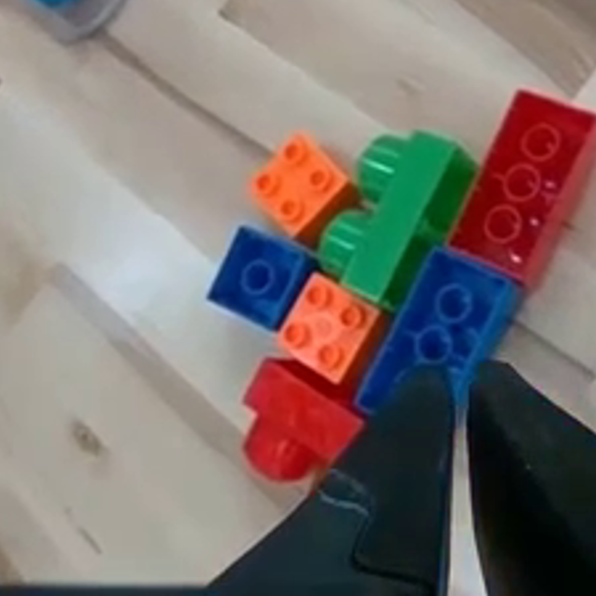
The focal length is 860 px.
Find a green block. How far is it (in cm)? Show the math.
Pixel: (414, 170)
Endpoints: (355, 293), (433, 137)
Size in pixels = √((433 - 355)² + (293 - 137)²) = 174 px
Physical size ≈ 6.2 cm
Distance = focal length × physical size / size in pixels = 860 × 6.2 / 174 = 30.6 cm
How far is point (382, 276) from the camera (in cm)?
30.1
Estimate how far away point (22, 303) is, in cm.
39.1
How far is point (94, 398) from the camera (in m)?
0.367
